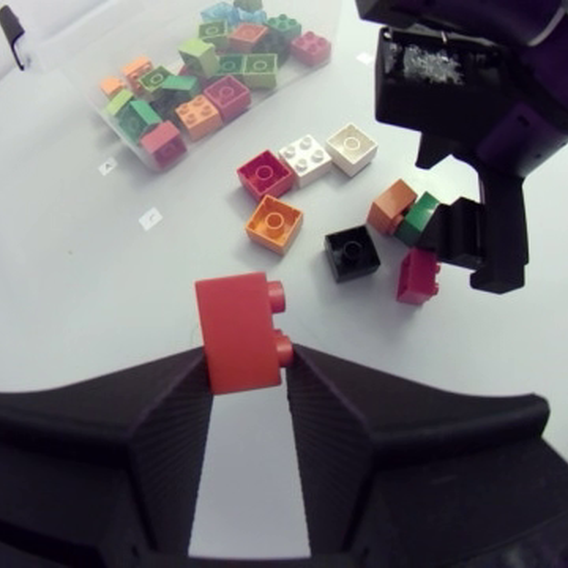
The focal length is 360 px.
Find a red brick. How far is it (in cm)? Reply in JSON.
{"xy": [240, 330], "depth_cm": 9.1}
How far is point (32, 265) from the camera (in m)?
0.303
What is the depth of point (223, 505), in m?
0.213
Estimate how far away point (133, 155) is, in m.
0.326
